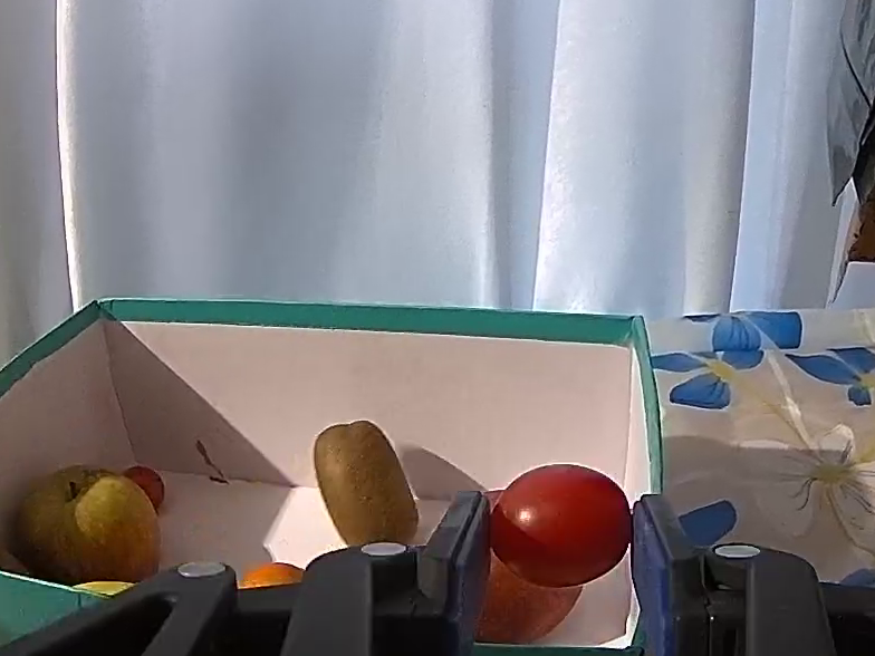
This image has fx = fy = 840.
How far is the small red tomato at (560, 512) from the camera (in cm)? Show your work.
Physical size ≈ 2.0 cm
Opposite edges: (560, 464), (560, 587)
Apparent size = 587 - 464 = 123 px
Distance = focal length × physical size / apparent size = 840 × 2.0 / 123 = 13.7 cm
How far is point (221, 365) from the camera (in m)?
0.396
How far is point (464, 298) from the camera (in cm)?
61.0
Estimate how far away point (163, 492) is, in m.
0.393
